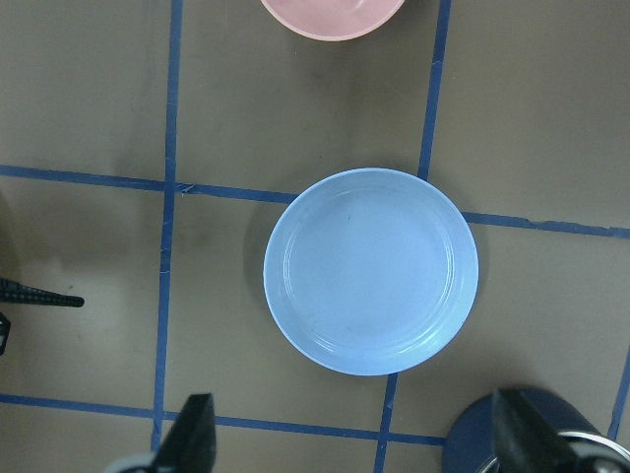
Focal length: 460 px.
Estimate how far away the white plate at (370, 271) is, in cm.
43.2
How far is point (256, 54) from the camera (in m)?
0.419
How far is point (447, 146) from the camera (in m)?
0.431
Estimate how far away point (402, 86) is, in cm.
42.2
